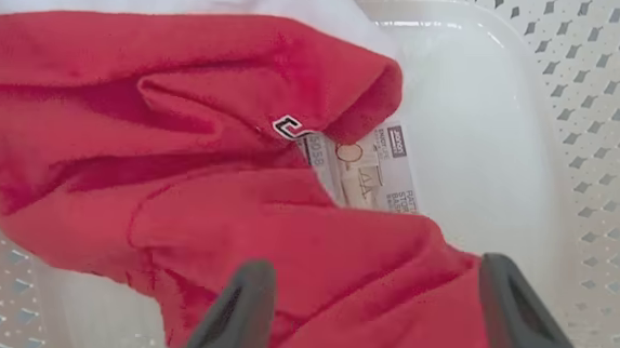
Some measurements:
the point at x=439, y=44 compared to the point at x=208, y=59, nearer ... point at x=208, y=59
far object the point at x=76, y=317 vs the point at x=173, y=91 ... point at x=76, y=317
the point at x=557, y=76 / the point at x=111, y=181 distance (mm) ... 198
depth to the point at x=111, y=181 (mm) ... 214
estimated depth of the point at x=229, y=65 (mm) ... 211
range to the point at x=557, y=76 (mm) ... 239
